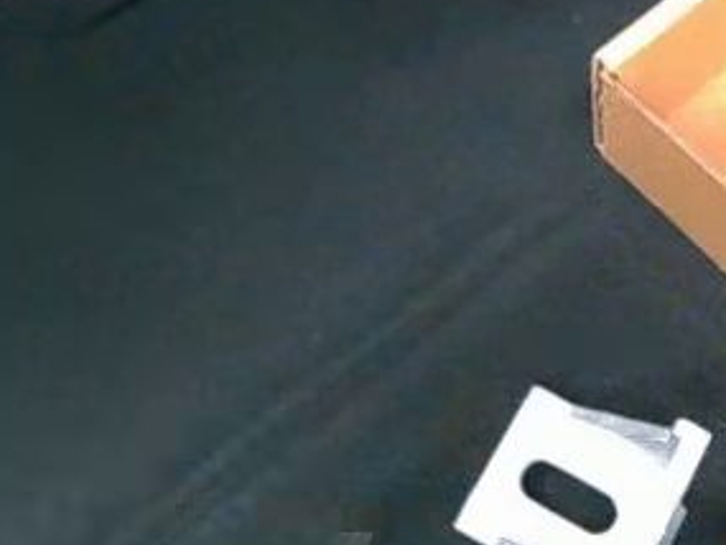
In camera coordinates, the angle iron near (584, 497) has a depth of 211 mm.
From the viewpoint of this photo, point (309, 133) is 263 mm away.
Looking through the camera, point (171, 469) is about 237 mm away.
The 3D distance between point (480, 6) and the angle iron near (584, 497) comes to 135 mm.
